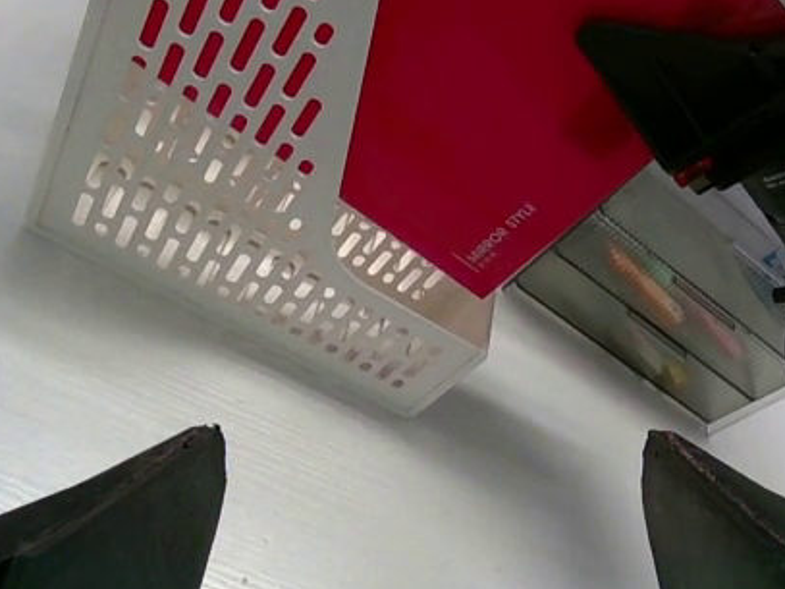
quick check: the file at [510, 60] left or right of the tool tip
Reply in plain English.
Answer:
The file at [510, 60]? right.
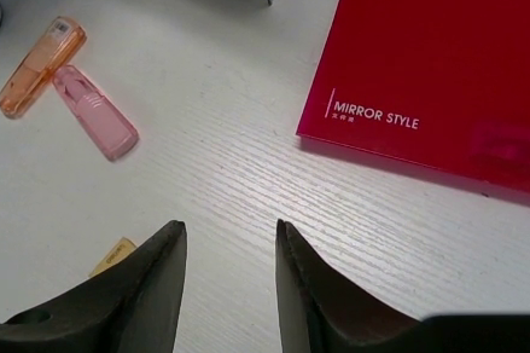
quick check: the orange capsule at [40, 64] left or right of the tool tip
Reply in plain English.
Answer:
The orange capsule at [40, 64]? left.
